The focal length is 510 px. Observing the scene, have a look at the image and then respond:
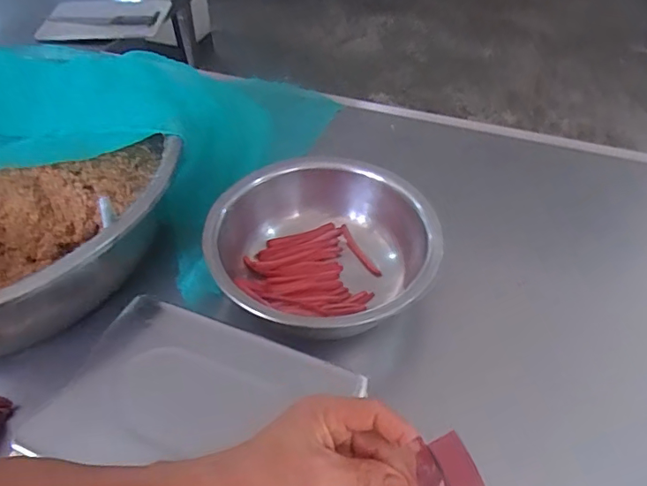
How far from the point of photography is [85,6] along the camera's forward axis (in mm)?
1246

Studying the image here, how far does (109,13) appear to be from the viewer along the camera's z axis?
127.3 centimetres

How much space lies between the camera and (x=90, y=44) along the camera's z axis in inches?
50.03

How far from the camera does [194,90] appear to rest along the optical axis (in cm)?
90.8

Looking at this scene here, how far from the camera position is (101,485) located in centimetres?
36.6

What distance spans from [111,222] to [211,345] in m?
0.199

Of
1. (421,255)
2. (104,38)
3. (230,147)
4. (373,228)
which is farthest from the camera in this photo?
(104,38)

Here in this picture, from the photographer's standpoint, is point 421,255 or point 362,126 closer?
point 421,255

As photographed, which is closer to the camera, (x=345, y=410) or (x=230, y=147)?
(x=345, y=410)

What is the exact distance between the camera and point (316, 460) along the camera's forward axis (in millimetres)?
345

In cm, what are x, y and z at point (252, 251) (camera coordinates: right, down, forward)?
(-11.7, 1.4, 84.0)

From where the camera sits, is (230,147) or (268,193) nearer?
(268,193)

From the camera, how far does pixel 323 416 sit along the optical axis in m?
0.362

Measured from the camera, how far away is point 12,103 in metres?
0.873

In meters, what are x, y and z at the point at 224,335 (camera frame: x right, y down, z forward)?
(-0.120, 0.112, 0.620)

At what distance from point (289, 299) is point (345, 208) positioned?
0.639ft

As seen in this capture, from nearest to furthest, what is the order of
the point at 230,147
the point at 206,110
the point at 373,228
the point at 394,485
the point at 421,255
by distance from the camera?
the point at 394,485 → the point at 421,255 → the point at 373,228 → the point at 206,110 → the point at 230,147

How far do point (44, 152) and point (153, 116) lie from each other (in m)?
0.186

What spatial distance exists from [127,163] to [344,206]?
37.2 centimetres

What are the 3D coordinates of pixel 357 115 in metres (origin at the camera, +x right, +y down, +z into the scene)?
(0.077, -0.285, 1.146)

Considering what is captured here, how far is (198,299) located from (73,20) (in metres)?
0.947

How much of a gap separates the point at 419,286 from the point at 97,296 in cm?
46.6

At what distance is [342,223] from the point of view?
0.886m
